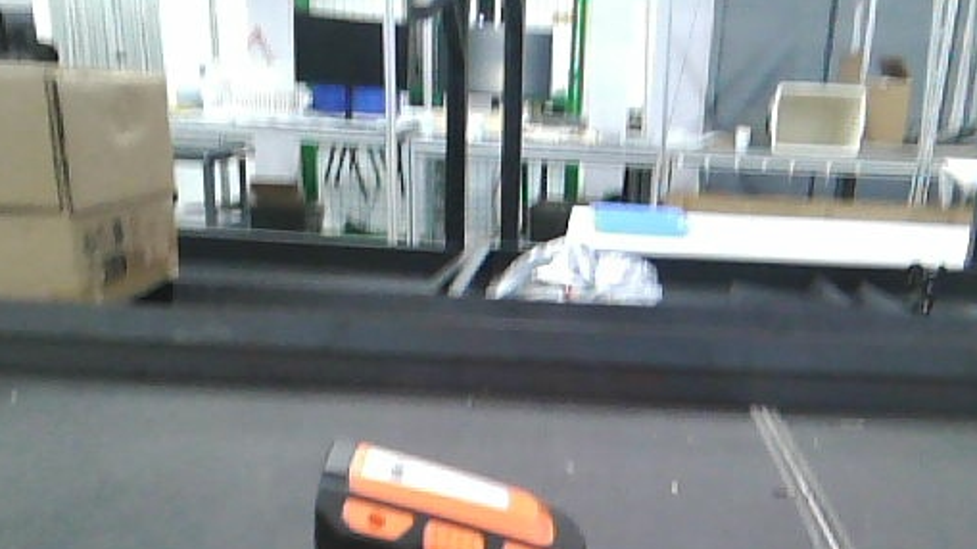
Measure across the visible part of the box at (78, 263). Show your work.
Real size ~ 9.0 cm
Endpoints: (74, 215), (82, 301)
Size in pixels = sqrt((82 - 74)**2 + (301 - 215)**2) = 86 px
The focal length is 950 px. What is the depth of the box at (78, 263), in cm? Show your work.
Distance = focal length * real size / size in pixels = 950 * 9.0 / 86 = 99.4 cm
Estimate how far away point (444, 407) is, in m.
0.943
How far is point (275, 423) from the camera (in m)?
0.883
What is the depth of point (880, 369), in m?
0.967
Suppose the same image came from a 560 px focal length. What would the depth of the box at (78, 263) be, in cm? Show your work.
Distance = focal length * real size / size in pixels = 560 * 9.0 / 86 = 58.6 cm
